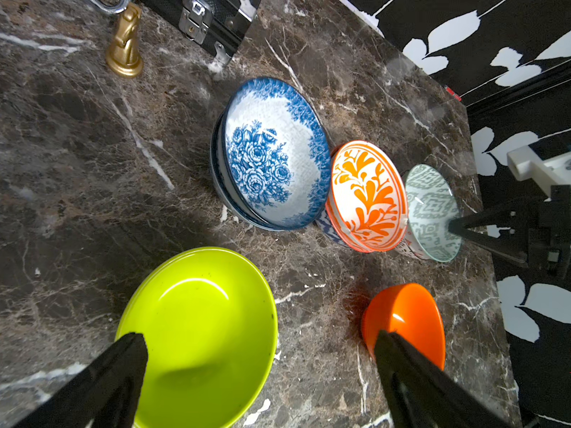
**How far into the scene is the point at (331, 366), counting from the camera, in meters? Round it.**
0.29 meters or so.

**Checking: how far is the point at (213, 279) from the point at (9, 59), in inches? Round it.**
~9 inches

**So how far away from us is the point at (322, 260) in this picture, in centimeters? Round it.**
About 30 centimeters.

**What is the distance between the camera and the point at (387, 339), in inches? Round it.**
It's 4 inches away.

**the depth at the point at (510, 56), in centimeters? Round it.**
Its depth is about 61 centimeters.

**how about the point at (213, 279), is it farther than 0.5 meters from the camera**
No.

